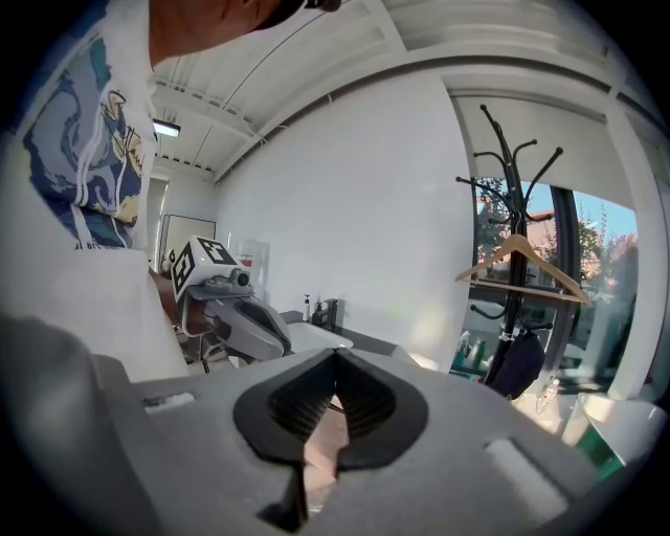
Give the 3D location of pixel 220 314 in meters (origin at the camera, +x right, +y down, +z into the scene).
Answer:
(-0.121, 0.047, 0.141)

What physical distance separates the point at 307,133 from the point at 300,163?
0.355 metres

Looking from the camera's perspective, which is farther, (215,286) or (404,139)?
(404,139)

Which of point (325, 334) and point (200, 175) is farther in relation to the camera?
point (200, 175)

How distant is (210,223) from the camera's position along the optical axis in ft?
7.886

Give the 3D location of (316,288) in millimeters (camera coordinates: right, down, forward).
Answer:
(-129, 130, 1069)

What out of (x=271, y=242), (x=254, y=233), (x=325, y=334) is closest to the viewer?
(x=325, y=334)

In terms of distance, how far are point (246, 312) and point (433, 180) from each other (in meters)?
0.932

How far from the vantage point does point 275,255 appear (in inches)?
52.81

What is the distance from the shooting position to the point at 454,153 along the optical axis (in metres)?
0.590

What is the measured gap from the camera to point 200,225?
2265 millimetres

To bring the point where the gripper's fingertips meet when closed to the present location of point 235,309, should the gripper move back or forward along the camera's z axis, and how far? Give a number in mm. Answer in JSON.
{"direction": "forward", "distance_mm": 51}

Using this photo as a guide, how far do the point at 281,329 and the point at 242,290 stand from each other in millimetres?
84

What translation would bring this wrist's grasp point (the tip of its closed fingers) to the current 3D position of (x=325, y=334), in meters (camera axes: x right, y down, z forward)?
(-0.053, 0.318, 0.754)

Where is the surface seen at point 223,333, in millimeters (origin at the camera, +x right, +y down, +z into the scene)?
(-119, 68, 140)

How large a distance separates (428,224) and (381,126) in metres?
0.754

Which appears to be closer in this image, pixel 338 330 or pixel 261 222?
pixel 338 330

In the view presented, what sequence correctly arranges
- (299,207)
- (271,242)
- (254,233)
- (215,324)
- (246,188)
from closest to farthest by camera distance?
(215,324), (299,207), (271,242), (254,233), (246,188)

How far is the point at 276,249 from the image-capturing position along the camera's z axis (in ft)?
4.373

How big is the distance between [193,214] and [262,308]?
3.509 meters

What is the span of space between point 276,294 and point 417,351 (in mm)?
1135

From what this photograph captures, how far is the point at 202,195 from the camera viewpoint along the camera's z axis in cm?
239.3

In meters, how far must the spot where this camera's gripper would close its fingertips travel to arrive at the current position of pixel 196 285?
0.167

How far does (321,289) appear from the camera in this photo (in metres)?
1.043

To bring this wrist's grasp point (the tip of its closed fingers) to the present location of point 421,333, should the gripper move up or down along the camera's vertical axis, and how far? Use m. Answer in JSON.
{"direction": "down", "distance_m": 0.263}

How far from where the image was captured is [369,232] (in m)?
0.864

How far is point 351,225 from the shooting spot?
93.0 cm
